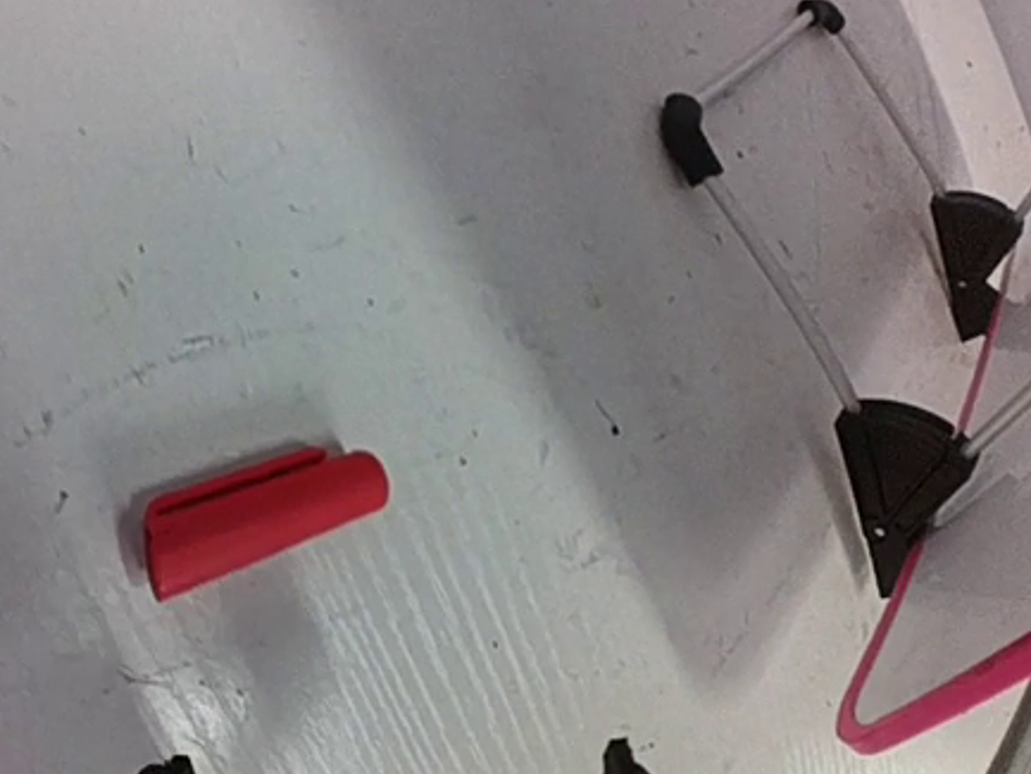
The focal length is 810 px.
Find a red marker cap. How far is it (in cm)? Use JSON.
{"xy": [217, 527], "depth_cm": 12.2}
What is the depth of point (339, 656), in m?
0.135
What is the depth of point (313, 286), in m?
0.143
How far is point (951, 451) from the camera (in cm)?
18.6
